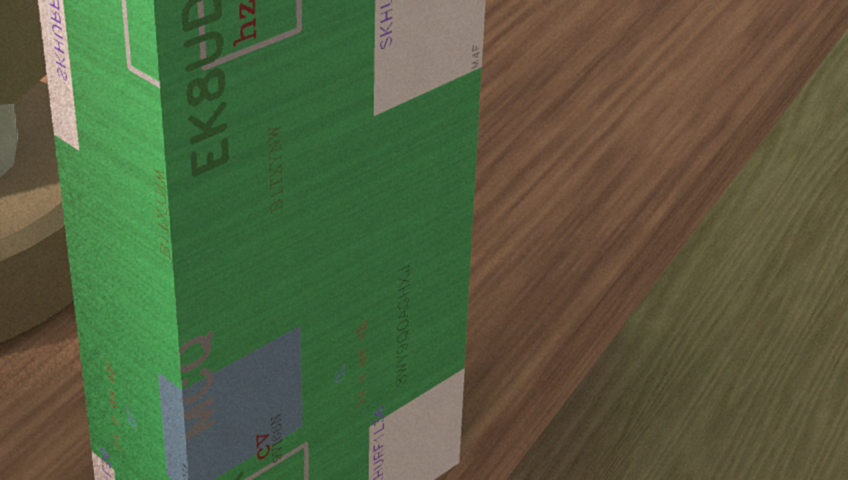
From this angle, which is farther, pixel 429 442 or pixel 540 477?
pixel 540 477

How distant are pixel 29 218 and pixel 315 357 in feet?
0.439

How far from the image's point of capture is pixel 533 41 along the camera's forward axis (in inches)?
24.67

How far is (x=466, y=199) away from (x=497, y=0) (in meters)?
0.302

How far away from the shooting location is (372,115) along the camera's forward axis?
0.332 meters

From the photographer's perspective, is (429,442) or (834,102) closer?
(429,442)

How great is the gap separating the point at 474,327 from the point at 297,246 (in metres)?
0.146

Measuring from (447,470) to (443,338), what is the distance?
46 millimetres

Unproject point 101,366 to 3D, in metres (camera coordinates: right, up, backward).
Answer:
(-0.072, -0.028, -0.349)

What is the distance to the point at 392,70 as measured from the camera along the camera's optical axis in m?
0.330

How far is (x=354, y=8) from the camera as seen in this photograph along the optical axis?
1.029 feet

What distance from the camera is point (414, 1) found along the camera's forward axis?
326mm

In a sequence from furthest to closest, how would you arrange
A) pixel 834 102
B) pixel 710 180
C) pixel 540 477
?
1. pixel 834 102
2. pixel 540 477
3. pixel 710 180

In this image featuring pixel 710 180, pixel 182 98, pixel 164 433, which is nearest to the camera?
pixel 182 98

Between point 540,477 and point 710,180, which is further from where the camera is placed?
point 540,477

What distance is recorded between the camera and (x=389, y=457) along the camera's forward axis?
0.393m

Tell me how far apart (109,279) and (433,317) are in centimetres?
8.6

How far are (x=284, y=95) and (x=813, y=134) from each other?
86.37 inches

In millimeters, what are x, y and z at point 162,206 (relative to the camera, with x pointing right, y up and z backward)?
(-50, 6, -301)

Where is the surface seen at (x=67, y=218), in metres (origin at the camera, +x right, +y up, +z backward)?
(-0.076, 0.005, -0.332)

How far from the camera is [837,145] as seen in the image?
2.382 m

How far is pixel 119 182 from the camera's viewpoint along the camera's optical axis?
1.016ft

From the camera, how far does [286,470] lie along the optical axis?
363 mm
